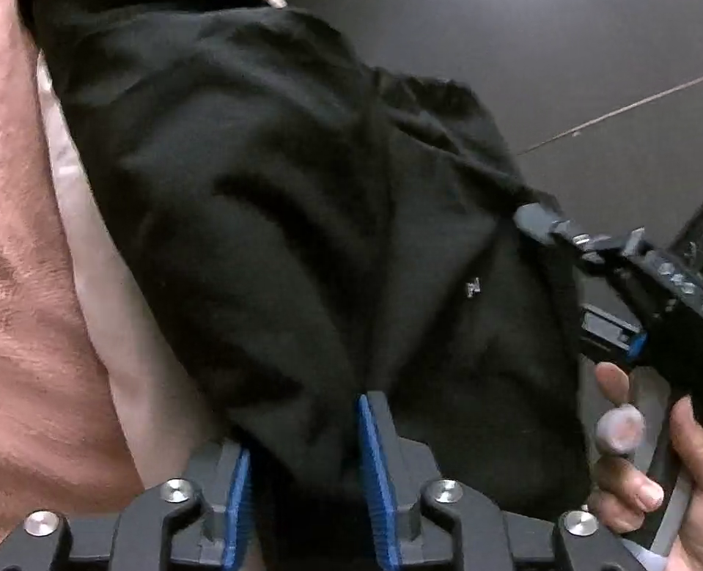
What is the Euclidean distance between the point at (689, 204) and the point at (9, 411), in cm? Digits only. 117.7
What is the Euclidean distance between the point at (454, 548) and the point at (286, 399), in cm? Digits only. 5.2
What is the Euclidean distance between the point at (222, 510) and the point at (271, 155), in cm? Digits only. 8.5
Give me the range from the camera to the point at (454, 548). [cm] Digits only. 6.8
the camera and the point at (271, 155) more than 30 cm apart? True or false? False.
